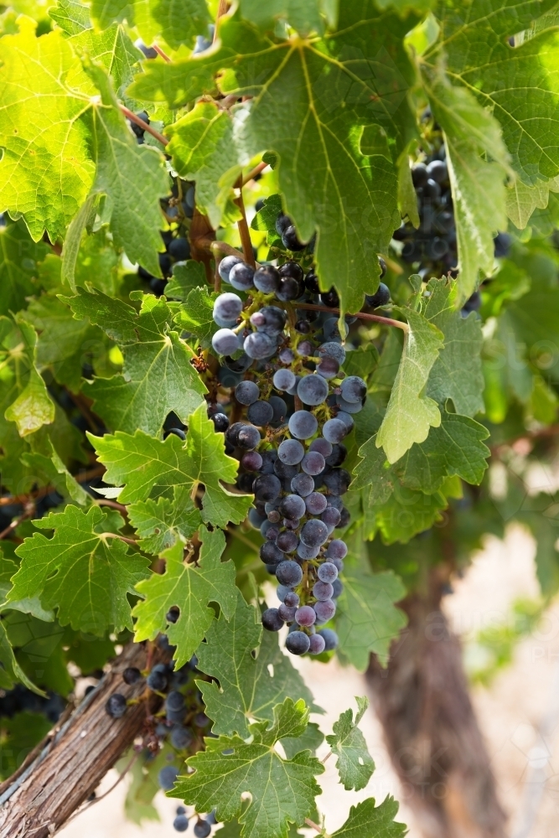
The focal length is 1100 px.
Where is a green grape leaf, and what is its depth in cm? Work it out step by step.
Location: (316, 128)
Edges: (238, 15), (376, 284)
Apparent size = sqrt((376 - 238)**2 + (284 - 15)**2) = 302 px
Actual size ~ 11.9 cm
Distance from the camera = focal length * actual size / apparent size = 1100 * 11.9 / 302 = 43.3 cm
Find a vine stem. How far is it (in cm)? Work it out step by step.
Location: (357, 314)
Edges: (294, 303), (409, 327)
Apparent size = sqrt((409 - 294)**2 + (327 - 303)**2) = 117 px
Actual size ~ 5.2 cm
Distance from the camera = focal length * actual size / apparent size = 1100 * 5.2 / 117 = 48.9 cm
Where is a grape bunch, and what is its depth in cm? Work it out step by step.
Location: (289, 434)
Edges: (279, 219), (313, 652)
Apparent size = sqrt((313 - 279)**2 + (652 - 219)**2) = 434 px
Actual size ~ 19.5 cm
Distance from the camera = focal length * actual size / apparent size = 1100 * 19.5 / 434 = 49.4 cm
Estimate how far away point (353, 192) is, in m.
0.455
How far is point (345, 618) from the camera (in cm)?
61.8
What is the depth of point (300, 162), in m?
0.437
